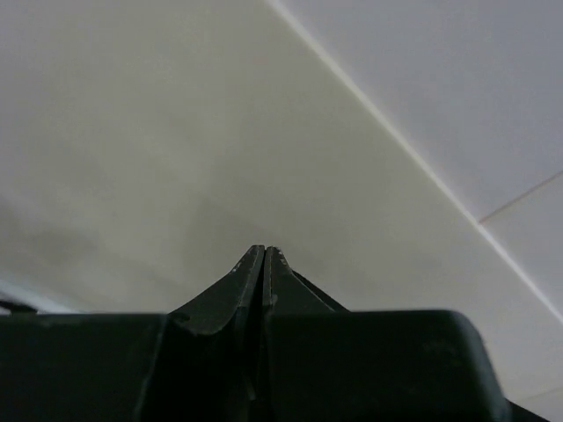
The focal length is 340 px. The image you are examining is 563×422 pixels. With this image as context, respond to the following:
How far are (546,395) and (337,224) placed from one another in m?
0.690

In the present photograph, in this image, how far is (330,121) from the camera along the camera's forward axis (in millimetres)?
387

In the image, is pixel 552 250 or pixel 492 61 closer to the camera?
pixel 492 61

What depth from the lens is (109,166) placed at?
41.2 centimetres

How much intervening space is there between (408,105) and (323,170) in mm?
122

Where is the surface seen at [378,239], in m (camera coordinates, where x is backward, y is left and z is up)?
(-0.480, -0.145, -0.033)

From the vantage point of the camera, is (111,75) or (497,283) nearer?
(111,75)

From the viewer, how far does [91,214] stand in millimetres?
454

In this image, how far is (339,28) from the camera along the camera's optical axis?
0.345m

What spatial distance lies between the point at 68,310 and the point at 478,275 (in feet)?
2.168

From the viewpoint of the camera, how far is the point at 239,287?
0.095 meters

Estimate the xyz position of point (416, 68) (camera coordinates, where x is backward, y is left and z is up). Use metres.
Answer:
(-0.370, -0.154, 0.161)

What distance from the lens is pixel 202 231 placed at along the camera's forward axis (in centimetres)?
47.0

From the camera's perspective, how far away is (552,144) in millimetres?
427

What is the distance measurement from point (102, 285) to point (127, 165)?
22.9 centimetres

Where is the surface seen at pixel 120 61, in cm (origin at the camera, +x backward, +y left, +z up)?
(-34.4, 15.6, 15.6)

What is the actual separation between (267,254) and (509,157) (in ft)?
1.448

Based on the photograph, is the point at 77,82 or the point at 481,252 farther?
the point at 481,252

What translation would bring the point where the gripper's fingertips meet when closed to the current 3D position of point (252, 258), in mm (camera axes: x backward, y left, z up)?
(25, 3, 1)

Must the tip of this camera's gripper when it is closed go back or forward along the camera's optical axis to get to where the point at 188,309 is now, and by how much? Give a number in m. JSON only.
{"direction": "back", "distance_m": 0.069}

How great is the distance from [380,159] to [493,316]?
386 millimetres

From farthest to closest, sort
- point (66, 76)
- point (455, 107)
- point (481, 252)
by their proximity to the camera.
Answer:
point (481, 252) > point (455, 107) > point (66, 76)

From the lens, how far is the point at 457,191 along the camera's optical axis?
462mm

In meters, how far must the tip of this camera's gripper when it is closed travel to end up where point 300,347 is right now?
0.119

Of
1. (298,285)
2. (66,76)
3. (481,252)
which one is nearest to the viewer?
(298,285)

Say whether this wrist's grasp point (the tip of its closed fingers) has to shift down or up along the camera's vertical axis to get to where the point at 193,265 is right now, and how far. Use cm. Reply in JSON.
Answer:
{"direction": "down", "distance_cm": 5.6}

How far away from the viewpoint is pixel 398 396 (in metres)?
0.029
